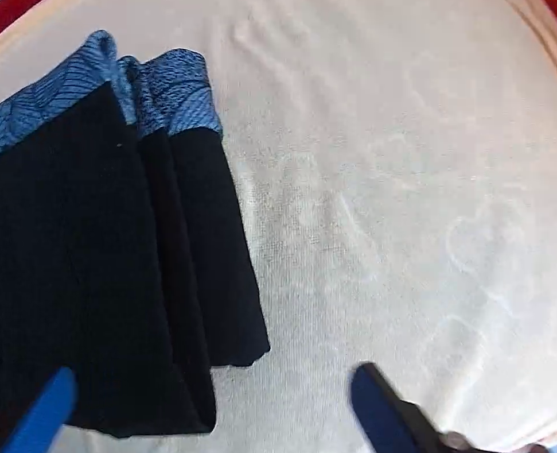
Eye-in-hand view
Depth of the spot at <18, 11> from the viewer?
The camera is 10.3 inches from the spot at <18, 11>.

Can you tell how far the spot at <219, 78> is from the camera?
8.8 inches, roughly.

At what distance from the camera does the spot at <329, 12> appear?
Close to 8.7 inches.

Of the spot at <244, 241> and the spot at <414, 85>, which sits deeper in the scene?
The spot at <414, 85>, it's more distant.

Checking: how far is the spot at <250, 407> from my camera right now?
Around 7.8 inches.

Compute the norm of the vector from the spot at <219, 78> to the spot at <18, 11>.
It comes to 11.5 inches.

